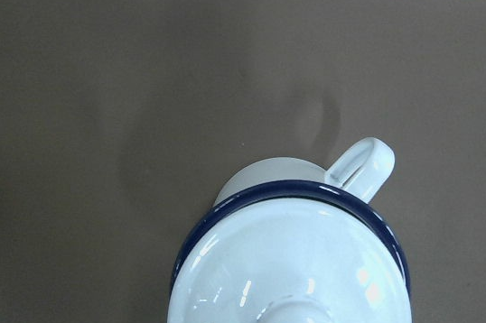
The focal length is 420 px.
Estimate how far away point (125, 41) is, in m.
0.27
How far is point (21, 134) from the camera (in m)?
0.28
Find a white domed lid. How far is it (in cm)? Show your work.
Position in the image: (289, 273)
Endpoints: (178, 273), (400, 273)
Apparent size = 400 - 178 = 222 px
True size ≈ 9.0 cm
Depth = focal length × true size / apparent size = 420 × 9.0 / 222 = 17.0 cm
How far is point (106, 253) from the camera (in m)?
0.29
